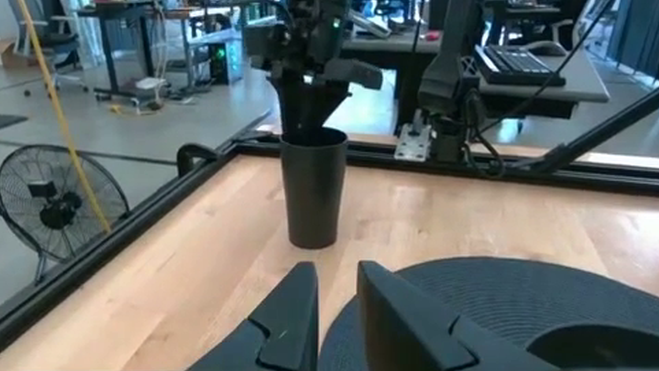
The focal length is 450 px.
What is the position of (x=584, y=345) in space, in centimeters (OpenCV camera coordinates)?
(16.9, 10.7, 30.5)

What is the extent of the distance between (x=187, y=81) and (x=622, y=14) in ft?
15.943

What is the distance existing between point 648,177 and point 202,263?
0.670 meters

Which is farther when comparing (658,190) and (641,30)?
(641,30)

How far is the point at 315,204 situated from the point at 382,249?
0.335ft

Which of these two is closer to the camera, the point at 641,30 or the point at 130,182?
the point at 130,182

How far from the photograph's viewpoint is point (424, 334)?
0.069 m

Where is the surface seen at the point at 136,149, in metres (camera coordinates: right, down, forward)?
(-1.496, -0.276, 3.318)

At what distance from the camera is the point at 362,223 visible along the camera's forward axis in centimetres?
58.6

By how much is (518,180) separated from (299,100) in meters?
0.405

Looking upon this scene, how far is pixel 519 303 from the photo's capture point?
44.5 centimetres

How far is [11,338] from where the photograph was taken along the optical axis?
0.368 m

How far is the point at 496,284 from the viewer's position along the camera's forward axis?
47.1 cm

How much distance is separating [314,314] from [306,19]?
422mm

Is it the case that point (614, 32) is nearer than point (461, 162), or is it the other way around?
point (461, 162)

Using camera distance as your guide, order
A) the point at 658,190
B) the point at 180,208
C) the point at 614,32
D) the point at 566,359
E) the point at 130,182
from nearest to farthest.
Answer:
the point at 566,359 → the point at 180,208 → the point at 658,190 → the point at 130,182 → the point at 614,32

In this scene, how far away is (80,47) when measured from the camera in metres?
5.067

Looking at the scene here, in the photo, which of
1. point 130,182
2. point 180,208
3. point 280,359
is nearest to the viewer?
point 280,359

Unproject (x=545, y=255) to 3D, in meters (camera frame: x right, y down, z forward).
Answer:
(0.248, 0.081, 0.530)

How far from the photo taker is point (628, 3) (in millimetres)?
5042

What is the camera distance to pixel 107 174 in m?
1.653

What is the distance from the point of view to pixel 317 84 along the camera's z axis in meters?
0.481

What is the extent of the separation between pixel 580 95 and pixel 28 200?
1.891 metres
